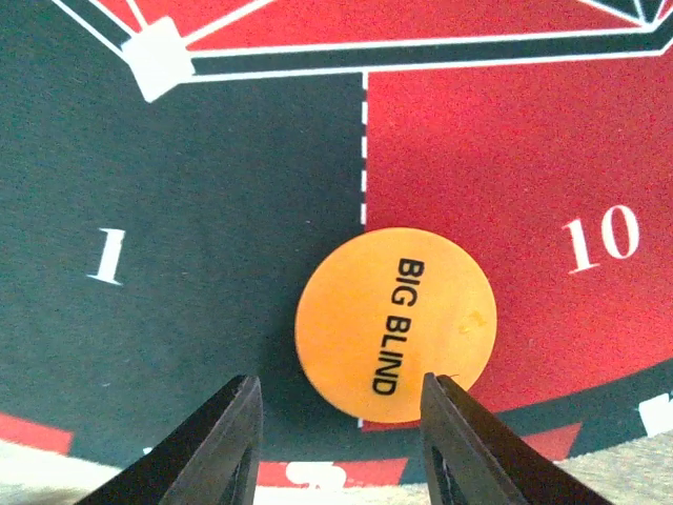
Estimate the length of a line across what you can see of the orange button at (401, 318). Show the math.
True size ≈ 5.0 cm
Edges: (307, 375), (482, 270)
Size in pixels = √((482 − 307)² + (375 − 270)²) = 204 px
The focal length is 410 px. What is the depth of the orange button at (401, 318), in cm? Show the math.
Depth = focal length × true size / size in pixels = 410 × 5.0 / 204 = 10.0 cm
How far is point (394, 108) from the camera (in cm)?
9.3
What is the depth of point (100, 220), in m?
0.09
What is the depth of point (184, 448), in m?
0.06
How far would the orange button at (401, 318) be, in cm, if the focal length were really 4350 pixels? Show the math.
Depth = focal length × true size / size in pixels = 4350 × 5.0 / 204 = 106.6 cm
